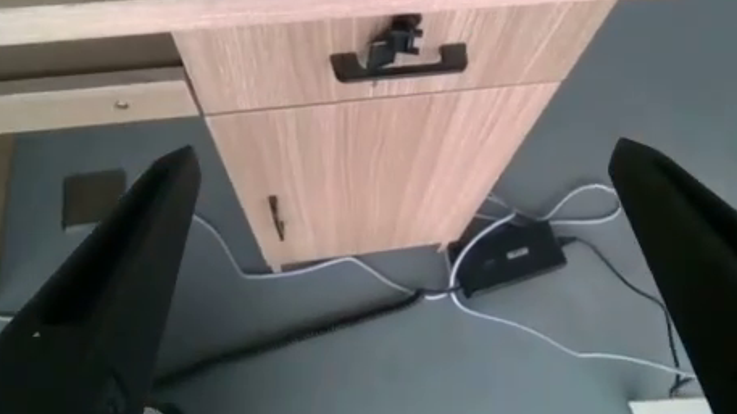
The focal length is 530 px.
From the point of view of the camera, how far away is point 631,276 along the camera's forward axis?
1.064 m

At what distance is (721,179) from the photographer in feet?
3.846

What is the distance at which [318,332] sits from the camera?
0.980 metres

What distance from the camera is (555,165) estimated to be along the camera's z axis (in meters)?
1.144

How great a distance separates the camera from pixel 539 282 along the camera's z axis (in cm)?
104.5

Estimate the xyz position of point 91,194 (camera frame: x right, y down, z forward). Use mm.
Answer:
(-512, -24, 960)

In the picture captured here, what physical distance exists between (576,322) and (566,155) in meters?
0.362

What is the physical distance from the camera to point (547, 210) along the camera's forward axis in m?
1.106

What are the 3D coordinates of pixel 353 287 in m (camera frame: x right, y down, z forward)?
(-0.028, 0.154, 1.017)

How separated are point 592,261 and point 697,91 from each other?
0.538 metres

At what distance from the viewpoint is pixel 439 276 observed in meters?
1.037

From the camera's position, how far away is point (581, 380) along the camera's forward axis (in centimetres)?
98.9

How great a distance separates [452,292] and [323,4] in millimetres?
775

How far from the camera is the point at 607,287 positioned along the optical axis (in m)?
1.053

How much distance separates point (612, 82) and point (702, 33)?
0.309 metres

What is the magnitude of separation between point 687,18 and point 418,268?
965 mm

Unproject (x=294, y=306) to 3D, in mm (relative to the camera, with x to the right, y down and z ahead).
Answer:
(-140, 187, 997)

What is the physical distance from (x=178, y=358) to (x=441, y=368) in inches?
18.79
